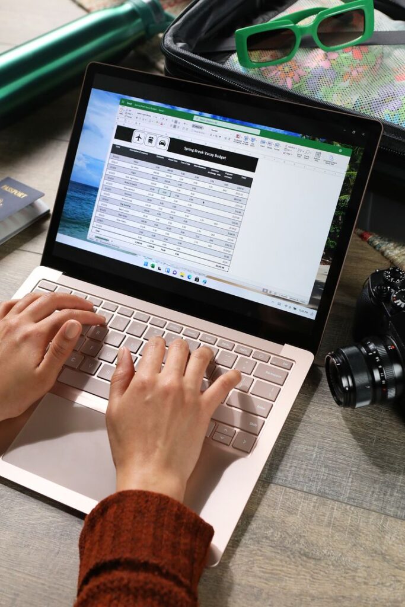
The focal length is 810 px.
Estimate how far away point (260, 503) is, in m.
0.71
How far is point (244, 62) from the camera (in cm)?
88.2
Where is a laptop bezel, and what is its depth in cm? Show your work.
Position in the image: (189, 291)
Endpoints: (56, 204), (352, 230)
Apparent size = √((352 - 56)² + (230 - 204)²) = 297 px
Real size ≈ 29.1 cm
Distance = focal length × real size / apparent size = 810 × 29.1 / 297 = 79.4 cm
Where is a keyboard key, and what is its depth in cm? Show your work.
Position in the image: (238, 419)
Endpoints: (213, 411), (261, 427)
Apparent size = √((261 - 213)² + (427 - 411)²) = 51 px
Real size ≈ 4.5 cm
Distance = focal length × real size / apparent size = 810 × 4.5 / 51 = 71.5 cm
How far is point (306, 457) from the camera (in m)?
0.73
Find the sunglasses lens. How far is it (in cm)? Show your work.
Position in the image: (270, 45)
Endpoints: (248, 52), (295, 38)
Apparent size = √((295 - 248)² + (52 - 38)²) = 49 px
Real size ≈ 5.3 cm
Distance = focal length × real size / apparent size = 810 × 5.3 / 49 = 87.6 cm
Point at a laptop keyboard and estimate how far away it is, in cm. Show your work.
Position in the image: (226, 357)
Endpoints: (33, 289), (276, 402)
Apparent size = √((276 - 33)² + (402 - 289)²) = 268 px
Real size ≈ 25.2 cm
Distance = focal length × real size / apparent size = 810 × 25.2 / 268 = 76.2 cm
